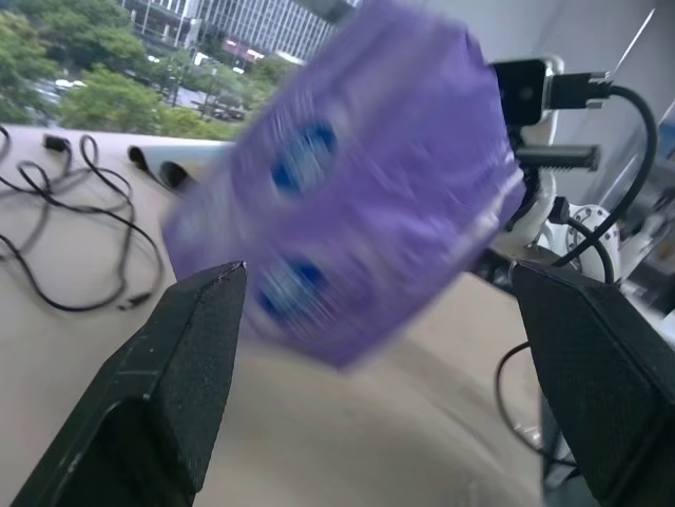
How much farther into the scene does point (464,415) lie than point (444,457)?
2.5 inches
Which is the more faraway one, point (534,123) or point (238,310)?
Point (534,123)
How far is point (238,310) located from point (464,415)?
15.0 inches
Distance of point (653,487) from the lens?
2.4 inches
